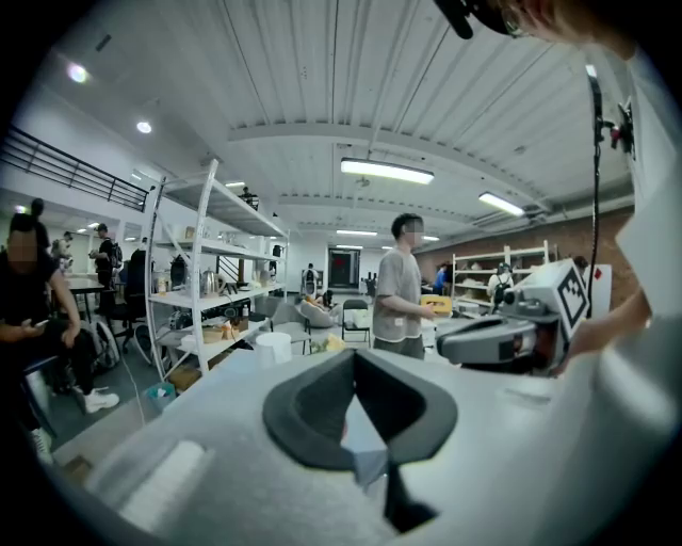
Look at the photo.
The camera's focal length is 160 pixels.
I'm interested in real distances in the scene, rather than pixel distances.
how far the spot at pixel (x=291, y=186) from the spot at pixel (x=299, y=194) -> 0.36 m
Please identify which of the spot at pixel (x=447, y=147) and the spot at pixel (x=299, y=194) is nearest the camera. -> the spot at pixel (x=447, y=147)
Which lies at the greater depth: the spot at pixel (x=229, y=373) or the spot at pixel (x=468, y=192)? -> the spot at pixel (x=468, y=192)
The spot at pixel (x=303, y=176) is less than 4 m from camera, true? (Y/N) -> Y
